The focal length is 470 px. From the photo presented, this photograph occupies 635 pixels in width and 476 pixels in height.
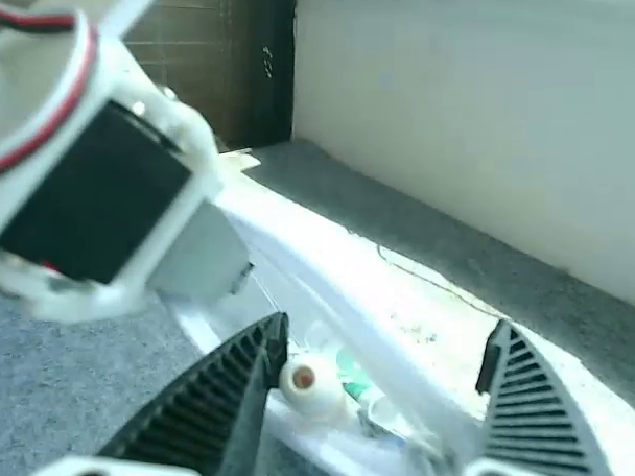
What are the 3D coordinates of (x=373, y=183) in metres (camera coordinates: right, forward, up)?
(0.080, 0.668, 0.078)

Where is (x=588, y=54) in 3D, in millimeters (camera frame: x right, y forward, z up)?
(239, 413, 161)

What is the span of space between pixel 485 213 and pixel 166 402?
528 millimetres

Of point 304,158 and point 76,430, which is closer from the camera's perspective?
point 76,430

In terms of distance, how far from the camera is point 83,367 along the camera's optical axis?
361mm

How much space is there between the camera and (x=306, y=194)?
0.622 meters

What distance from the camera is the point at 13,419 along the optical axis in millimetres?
320

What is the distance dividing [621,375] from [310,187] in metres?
0.409

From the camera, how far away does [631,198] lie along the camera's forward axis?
426mm

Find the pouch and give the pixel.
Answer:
[322, 280]

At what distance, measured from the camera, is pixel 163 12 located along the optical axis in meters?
0.593

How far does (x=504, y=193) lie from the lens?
0.526 m

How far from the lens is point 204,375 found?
9.5cm

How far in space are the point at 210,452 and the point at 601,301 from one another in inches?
19.18

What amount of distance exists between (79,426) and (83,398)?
0.024 metres

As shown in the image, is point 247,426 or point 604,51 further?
point 604,51

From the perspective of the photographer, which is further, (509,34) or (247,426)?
(509,34)

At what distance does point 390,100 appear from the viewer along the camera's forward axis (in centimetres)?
61.2
